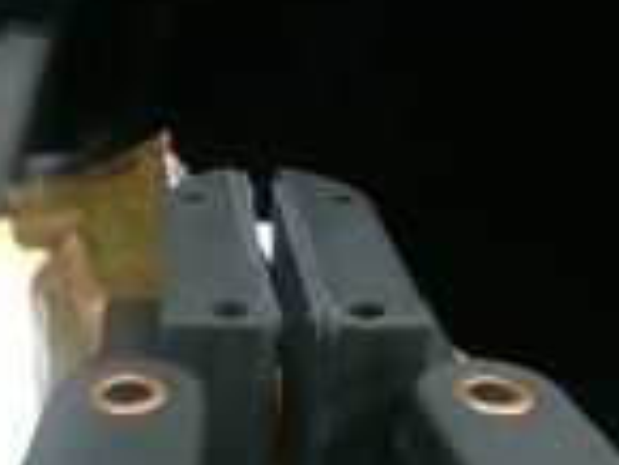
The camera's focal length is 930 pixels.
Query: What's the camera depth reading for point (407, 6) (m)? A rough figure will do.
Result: Approximately 1.3 m.
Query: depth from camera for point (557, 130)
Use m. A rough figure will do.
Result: Approximately 1.2 m.
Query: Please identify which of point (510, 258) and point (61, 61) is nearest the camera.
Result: Point (510, 258).
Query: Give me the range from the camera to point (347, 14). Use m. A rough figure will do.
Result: Approximately 1.3 m.
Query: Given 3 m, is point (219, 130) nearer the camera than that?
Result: Yes.
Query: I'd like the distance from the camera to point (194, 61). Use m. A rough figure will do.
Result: Approximately 1.5 m.
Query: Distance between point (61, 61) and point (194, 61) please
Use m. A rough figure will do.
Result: Approximately 0.2 m.
